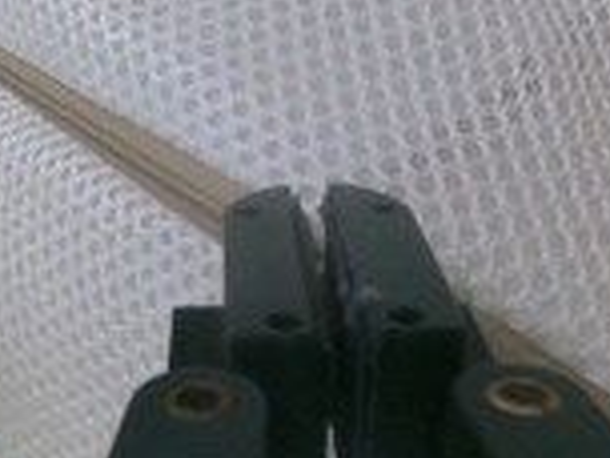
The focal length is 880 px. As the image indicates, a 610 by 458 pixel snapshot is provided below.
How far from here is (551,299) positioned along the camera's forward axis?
4.29 inches

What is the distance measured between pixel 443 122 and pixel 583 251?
2.4cm

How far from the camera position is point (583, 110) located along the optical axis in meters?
0.12

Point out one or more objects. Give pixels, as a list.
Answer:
- mesh (591, 10)

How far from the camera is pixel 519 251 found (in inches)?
4.34

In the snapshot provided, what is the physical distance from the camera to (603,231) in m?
0.11

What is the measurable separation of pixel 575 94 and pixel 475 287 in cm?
3.2

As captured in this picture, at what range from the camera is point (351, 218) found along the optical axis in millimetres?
94

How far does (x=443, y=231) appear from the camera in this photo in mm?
110

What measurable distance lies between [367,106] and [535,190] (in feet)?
0.08

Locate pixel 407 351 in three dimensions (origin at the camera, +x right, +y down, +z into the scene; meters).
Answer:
(0.008, 0.010, 0.074)

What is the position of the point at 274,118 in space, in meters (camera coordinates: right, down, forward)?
(-0.004, -0.016, 0.122)

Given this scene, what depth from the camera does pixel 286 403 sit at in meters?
0.07

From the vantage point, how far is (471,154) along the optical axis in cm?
11.4
